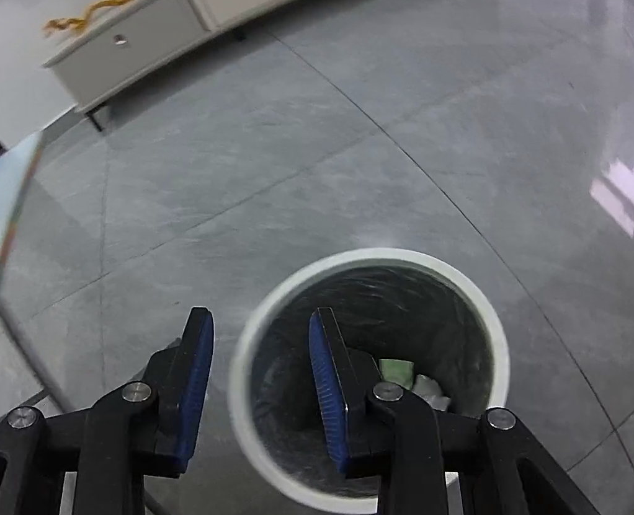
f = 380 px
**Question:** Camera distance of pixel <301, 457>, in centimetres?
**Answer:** 33.5 cm

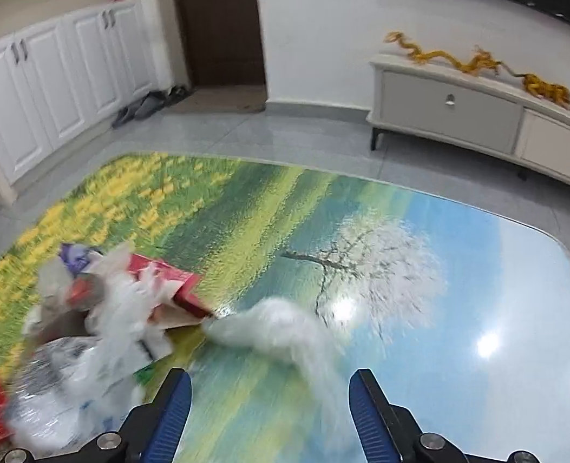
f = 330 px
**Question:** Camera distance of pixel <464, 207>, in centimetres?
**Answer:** 28.8 cm

